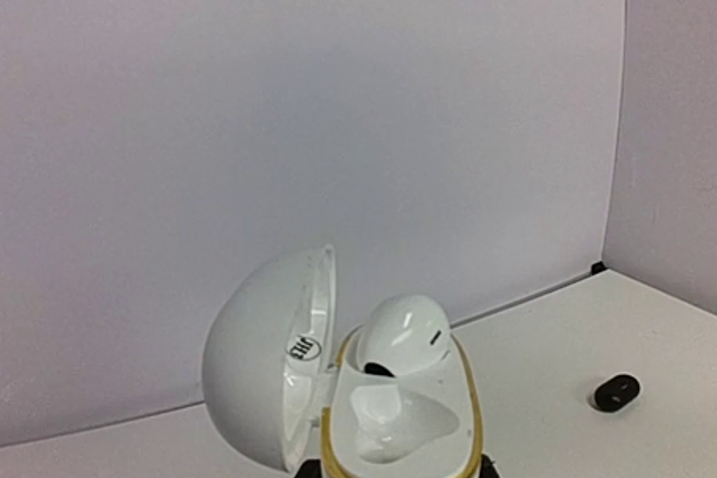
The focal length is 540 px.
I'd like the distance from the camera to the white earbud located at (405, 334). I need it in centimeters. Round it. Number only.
9
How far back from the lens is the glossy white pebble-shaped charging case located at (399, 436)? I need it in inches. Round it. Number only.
3
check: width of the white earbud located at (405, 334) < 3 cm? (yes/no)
Yes.
